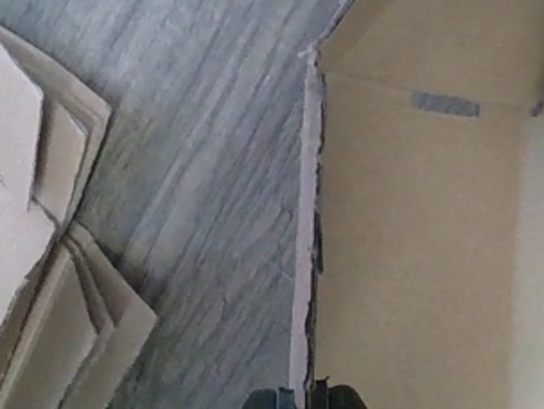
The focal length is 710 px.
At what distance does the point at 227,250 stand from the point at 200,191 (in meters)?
0.028

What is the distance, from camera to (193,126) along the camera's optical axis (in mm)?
296

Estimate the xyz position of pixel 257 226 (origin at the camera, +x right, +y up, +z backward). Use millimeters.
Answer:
(-5, -9, -277)

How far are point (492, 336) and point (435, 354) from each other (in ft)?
0.112

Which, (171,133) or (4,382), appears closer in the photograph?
(171,133)

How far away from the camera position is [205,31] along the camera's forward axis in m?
0.295

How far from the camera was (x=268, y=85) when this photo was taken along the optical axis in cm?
27.7

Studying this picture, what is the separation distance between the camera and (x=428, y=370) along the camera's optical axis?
6.97 inches

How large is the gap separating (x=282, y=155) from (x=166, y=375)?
105 mm

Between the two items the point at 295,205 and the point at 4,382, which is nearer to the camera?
the point at 295,205

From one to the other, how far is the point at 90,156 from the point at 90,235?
0.039 metres

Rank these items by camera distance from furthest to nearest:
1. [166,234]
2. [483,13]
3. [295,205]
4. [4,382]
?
[4,382]
[166,234]
[295,205]
[483,13]

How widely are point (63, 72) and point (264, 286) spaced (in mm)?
141

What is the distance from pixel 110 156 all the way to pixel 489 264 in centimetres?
18.3

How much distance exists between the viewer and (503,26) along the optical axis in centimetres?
17.4

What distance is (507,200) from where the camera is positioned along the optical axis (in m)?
0.209

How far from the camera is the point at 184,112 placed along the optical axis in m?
0.299

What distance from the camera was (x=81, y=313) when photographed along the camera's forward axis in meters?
0.281

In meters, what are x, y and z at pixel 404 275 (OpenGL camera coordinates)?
(0.032, -0.017, -0.167)

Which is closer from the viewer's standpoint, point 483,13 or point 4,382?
point 483,13

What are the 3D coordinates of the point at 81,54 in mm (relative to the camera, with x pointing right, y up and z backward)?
(-90, 71, -332)

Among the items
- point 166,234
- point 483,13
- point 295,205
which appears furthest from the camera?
point 166,234

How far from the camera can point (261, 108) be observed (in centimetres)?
27.9
